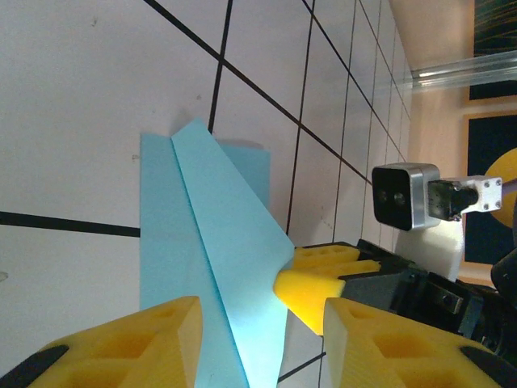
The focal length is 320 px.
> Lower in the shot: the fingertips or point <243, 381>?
point <243, 381>
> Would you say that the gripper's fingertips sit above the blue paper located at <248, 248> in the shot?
no
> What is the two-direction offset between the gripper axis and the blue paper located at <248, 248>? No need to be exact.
1 centimeter to the left, 4 centimeters down
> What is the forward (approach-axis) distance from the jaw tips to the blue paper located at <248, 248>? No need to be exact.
8 centimeters
